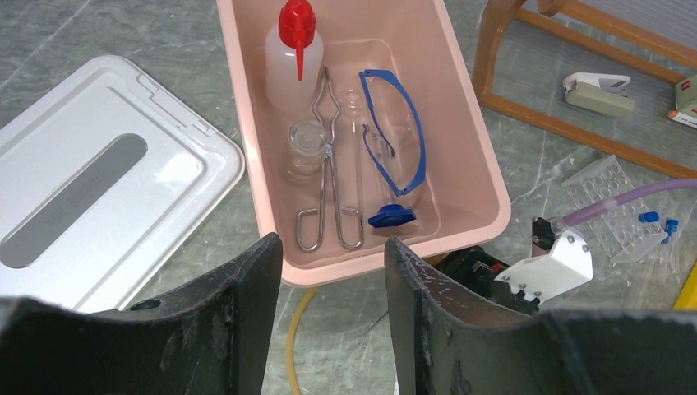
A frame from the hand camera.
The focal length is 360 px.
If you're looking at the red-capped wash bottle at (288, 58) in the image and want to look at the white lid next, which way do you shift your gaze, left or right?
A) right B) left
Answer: B
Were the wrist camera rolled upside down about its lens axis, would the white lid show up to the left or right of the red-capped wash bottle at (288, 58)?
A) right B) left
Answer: A
